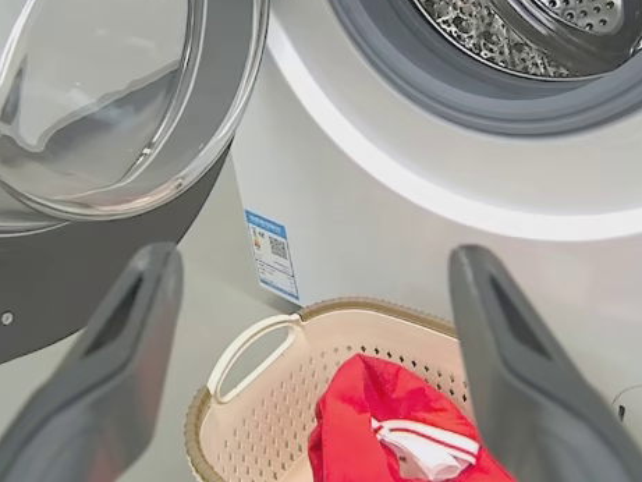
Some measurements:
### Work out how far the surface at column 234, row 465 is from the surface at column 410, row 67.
Around 353 millimeters, point to point.

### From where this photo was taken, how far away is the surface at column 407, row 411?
About 589 millimeters from the camera.

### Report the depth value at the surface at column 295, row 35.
About 620 millimeters.

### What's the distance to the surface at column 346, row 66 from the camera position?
About 602 millimeters from the camera.

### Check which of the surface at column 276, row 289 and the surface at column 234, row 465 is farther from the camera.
The surface at column 276, row 289 lies farther out.

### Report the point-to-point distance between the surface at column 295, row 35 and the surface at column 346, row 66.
Roughly 58 millimeters.

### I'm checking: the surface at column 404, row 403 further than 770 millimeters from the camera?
no

